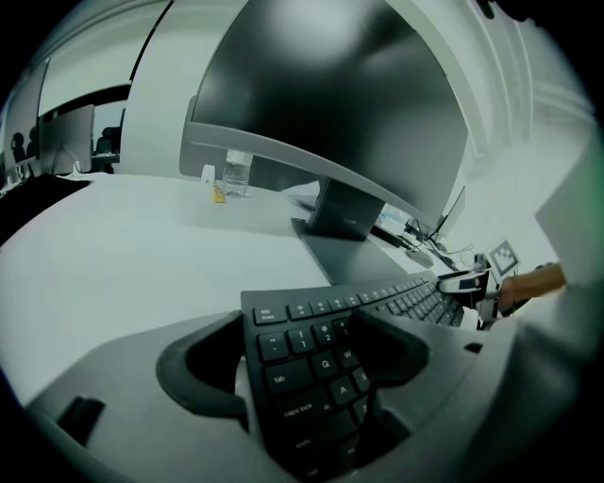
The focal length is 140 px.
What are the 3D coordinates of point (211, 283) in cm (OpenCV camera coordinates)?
(-8.8, 4.2, 12.2)

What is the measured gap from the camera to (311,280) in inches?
6.69

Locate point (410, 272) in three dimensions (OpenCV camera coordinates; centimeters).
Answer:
(26.2, 7.7, 29.7)

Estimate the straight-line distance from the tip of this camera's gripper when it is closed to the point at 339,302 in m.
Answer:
0.03

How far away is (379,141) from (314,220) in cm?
16.2

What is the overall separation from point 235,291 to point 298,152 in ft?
0.47

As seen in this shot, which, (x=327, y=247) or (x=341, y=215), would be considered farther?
(x=341, y=215)

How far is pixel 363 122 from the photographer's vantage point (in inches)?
4.87

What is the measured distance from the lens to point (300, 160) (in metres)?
0.13

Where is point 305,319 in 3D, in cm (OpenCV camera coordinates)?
(0.2, 5.9, 9.9)

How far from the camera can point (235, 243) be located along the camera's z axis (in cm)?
18.7

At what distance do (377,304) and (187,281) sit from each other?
19.6 cm

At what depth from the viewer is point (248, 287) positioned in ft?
0.44

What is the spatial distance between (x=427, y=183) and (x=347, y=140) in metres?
0.22

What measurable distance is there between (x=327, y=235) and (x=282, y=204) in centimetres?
18.8

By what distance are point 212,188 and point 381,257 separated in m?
0.47

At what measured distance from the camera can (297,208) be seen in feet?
1.37

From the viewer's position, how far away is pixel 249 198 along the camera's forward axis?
36.5 centimetres

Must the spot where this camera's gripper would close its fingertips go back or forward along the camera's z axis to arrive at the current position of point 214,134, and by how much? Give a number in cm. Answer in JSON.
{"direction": "back", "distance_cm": 2.2}

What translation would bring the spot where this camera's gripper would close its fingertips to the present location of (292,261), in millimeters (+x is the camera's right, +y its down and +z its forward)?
(-22, -25, 82)

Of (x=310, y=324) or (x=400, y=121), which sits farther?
(x=400, y=121)

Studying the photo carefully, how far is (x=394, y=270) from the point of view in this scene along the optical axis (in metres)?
0.25

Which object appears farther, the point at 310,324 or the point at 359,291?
the point at 359,291

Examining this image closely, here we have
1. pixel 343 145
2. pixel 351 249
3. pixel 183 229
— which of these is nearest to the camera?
pixel 343 145

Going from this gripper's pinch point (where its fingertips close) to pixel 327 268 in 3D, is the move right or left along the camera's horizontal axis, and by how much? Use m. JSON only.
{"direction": "right", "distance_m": 0.025}

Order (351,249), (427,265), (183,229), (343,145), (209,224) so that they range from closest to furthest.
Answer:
(343,145)
(183,229)
(209,224)
(351,249)
(427,265)

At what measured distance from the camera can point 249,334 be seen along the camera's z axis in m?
0.07
